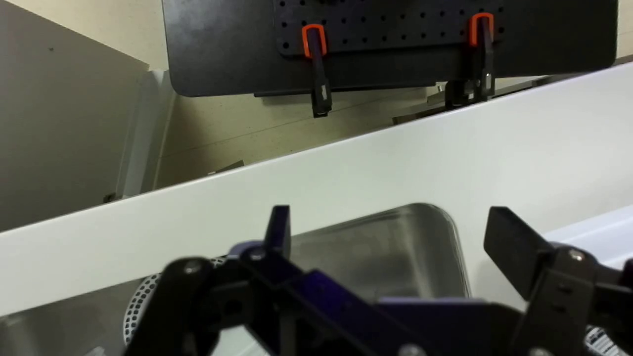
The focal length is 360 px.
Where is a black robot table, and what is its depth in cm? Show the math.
Position in the image: (223, 65)
Edges: (168, 58), (614, 58)
Size in the image = 614 - 168 = 446 px
Real size ≈ 61.1 cm
Distance from the camera = focal length * real size / size in the image = 360 * 61.1 / 446 = 49.3 cm
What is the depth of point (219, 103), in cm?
130.2
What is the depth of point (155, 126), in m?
1.224
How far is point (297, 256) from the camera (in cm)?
58.1
